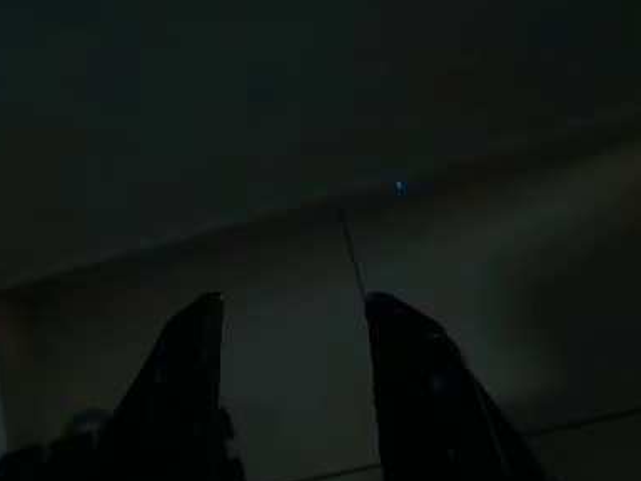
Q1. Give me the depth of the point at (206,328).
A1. About 9.4cm

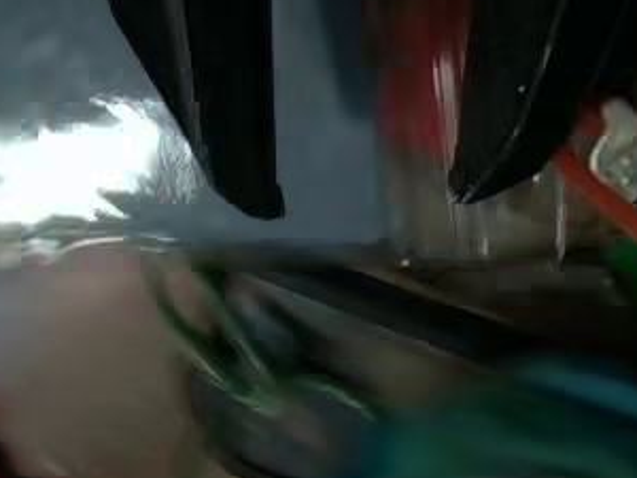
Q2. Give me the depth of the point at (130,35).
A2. About 8.2cm

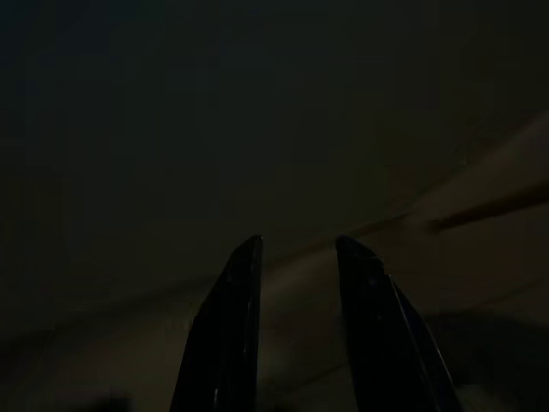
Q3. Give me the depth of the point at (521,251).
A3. About 83.9cm

